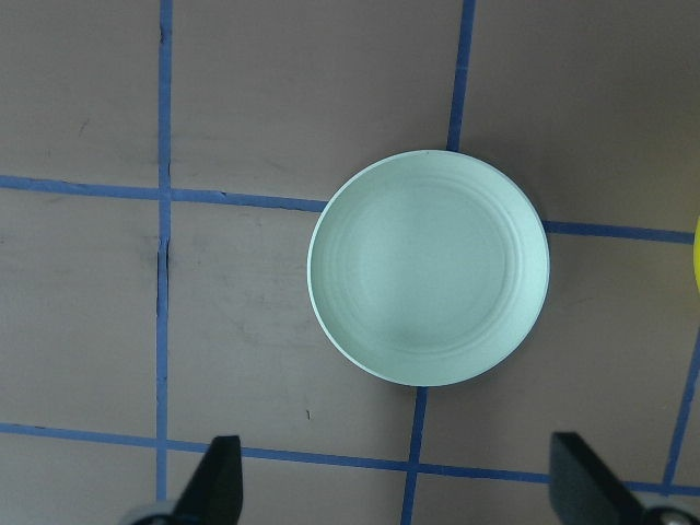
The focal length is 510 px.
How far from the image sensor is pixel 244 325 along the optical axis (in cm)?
46.2

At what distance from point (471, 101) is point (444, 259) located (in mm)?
135

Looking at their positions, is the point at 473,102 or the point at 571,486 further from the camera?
the point at 473,102

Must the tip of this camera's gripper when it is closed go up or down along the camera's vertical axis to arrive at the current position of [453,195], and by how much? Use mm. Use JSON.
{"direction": "up", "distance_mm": 115}

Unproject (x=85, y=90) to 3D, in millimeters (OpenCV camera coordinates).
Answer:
(-227, -145, 426)

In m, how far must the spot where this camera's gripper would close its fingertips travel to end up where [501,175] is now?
0.29

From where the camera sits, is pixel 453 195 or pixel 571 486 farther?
pixel 453 195

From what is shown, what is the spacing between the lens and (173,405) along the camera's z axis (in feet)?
1.57

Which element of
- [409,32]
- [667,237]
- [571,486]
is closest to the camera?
[571,486]

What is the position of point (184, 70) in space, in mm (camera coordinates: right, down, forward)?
(-142, -159, 421)

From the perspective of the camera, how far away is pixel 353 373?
18.44 inches

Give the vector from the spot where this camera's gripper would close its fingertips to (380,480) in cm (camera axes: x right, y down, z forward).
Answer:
(1.2, 15.3, 32.8)

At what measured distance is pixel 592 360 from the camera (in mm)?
459

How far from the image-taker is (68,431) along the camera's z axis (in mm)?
488

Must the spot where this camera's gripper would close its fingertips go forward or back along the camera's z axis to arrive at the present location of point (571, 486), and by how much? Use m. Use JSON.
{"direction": "back", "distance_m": 0.027}

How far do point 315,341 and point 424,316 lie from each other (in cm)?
10.2

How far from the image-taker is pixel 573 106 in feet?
1.37

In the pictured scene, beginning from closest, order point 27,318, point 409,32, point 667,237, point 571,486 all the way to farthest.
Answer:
point 571,486, point 409,32, point 667,237, point 27,318

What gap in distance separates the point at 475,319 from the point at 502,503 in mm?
190

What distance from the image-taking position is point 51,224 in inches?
17.67

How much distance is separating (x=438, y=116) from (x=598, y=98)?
0.434 ft

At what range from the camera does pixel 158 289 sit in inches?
18.02

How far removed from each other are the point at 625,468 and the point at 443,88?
0.39m

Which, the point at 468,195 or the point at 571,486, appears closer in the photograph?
the point at 571,486

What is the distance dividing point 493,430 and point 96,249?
1.311ft

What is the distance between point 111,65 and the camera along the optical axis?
42.2 cm

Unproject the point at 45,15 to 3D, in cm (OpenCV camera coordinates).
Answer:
(-25.6, -20.3, 41.6)
